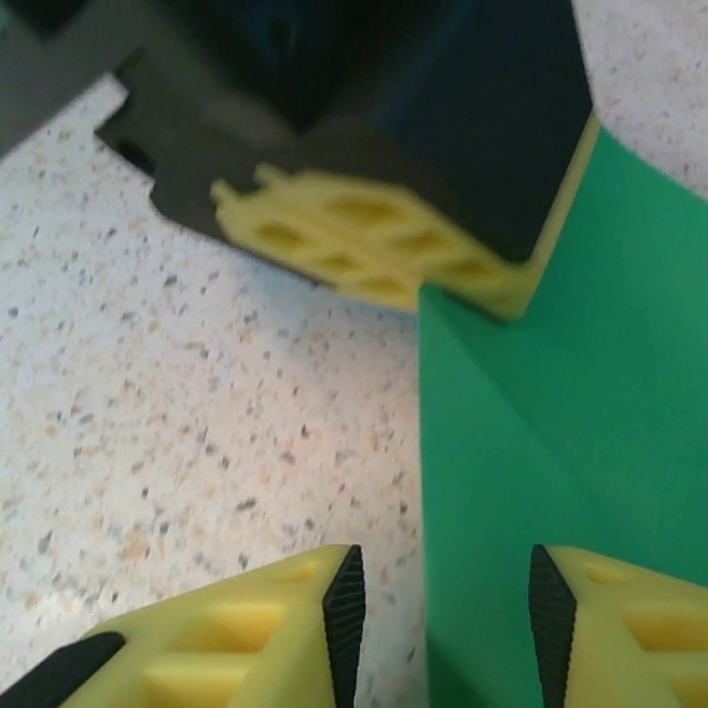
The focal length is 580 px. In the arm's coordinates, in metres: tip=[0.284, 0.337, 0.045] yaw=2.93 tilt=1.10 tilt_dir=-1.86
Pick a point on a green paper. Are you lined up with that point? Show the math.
Green paper: at (615, 421)
Where the gripper would land, going straight down: (426, 617)
Gap right in the image ≈ 0.048 m
Gap up in the image ≈ 0.047 m
Image right, in the arm's axes = (cos(yaw), sin(yaw)) = (cos(2.93), sin(2.93)) = (-0.978, 0.210)
Image up, in the arm's axes = (-sin(yaw), cos(yaw)) = (-0.210, -0.978)
Move = gap right × image right + gap up × image up = 0.048 × (-0.978, 0.210) + 0.047 × (-0.210, -0.978) = (-0.057, -0.036) m
Target = tip + move = (0.284, 0.337) + (-0.057, -0.036) = (0.227, 0.301) m
Distance to move = √((-0.057)² + (-0.036)²) = 0.067 m
Lined up (within 0.02 m)? 0.067 ≥ 0.02, so no
